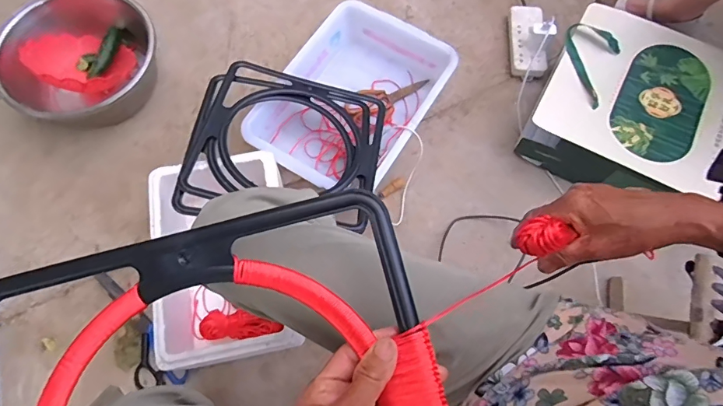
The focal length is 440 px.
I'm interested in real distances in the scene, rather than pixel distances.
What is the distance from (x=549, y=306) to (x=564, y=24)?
2.979ft

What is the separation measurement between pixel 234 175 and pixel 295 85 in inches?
10.14

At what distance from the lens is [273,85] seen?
2.963ft

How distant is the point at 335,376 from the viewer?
0.33 m

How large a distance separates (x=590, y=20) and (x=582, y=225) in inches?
28.84

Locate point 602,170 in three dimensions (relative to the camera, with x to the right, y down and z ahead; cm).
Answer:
(46.7, -6.3, 84.3)

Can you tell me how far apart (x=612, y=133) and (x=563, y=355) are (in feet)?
2.08

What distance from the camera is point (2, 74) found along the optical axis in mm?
852

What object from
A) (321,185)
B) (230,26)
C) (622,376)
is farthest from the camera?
(230,26)

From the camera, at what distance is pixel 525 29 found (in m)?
1.04

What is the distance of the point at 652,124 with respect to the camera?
0.86 metres

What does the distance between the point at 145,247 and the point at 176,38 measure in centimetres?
84.8

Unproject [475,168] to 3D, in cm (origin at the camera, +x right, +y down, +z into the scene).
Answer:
(24.8, -7.6, 95.0)

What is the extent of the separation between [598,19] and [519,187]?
1.323 ft

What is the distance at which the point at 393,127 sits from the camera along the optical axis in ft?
3.19

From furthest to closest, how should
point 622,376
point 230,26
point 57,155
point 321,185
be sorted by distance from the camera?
point 230,26, point 57,155, point 321,185, point 622,376

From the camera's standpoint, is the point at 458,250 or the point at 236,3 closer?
the point at 458,250

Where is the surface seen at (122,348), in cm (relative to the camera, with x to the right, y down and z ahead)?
(-43.3, 26.3, 80.1)

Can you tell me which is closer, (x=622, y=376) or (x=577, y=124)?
(x=622, y=376)

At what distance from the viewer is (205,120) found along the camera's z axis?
32.28 inches

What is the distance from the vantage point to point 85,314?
80.3cm

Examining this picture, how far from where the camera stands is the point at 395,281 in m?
0.34
